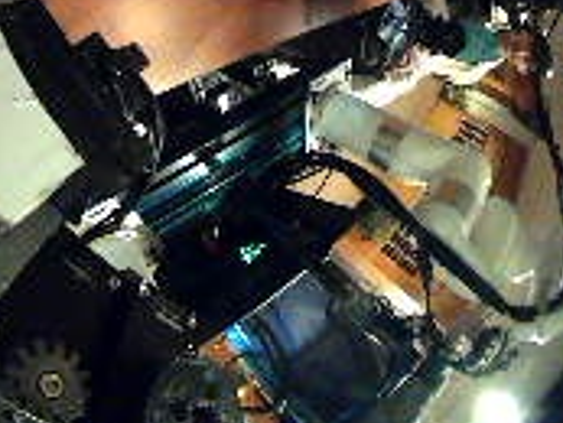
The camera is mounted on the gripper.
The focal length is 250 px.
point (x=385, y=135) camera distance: 15.1 in
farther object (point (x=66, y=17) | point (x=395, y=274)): point (x=395, y=274)
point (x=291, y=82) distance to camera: 14.7 in
